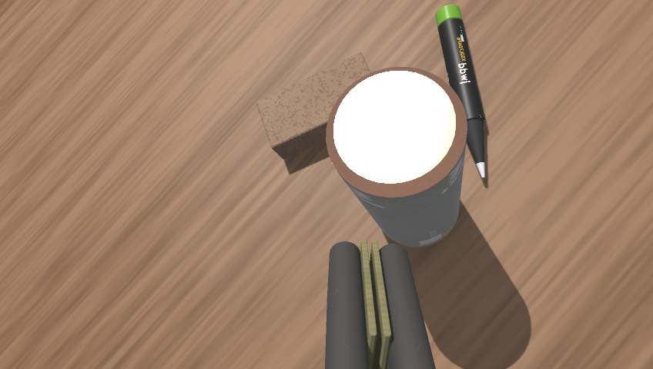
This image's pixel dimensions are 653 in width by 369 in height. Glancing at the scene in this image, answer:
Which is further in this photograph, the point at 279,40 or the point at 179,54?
the point at 179,54

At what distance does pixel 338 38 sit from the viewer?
1.108ft

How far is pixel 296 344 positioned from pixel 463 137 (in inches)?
7.31

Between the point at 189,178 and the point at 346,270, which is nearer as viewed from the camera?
the point at 346,270

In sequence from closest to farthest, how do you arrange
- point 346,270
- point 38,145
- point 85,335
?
point 346,270 → point 85,335 → point 38,145

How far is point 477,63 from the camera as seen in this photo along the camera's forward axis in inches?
11.95

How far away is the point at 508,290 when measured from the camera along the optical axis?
0.850 ft

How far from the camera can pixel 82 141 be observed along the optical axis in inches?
14.75

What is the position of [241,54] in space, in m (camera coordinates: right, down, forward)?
(-0.069, -0.105, 0.357)

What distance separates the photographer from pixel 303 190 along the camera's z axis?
310mm

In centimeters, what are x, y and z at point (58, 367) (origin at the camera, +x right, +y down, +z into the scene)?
(-19.5, 13.3, 32.1)

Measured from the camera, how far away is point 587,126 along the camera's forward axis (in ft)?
0.90

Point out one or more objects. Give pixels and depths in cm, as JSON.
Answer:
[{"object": "marker", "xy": [463, 77], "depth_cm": 28.5}, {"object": "can", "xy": [402, 151], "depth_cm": 15.8}, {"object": "box", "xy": [307, 107], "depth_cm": 29.9}]

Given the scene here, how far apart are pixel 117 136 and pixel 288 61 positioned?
0.16 m

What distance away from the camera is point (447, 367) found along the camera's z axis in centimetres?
25.6

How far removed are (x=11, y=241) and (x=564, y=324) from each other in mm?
413

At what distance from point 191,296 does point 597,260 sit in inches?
10.18

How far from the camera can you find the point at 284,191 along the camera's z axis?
1.030 ft
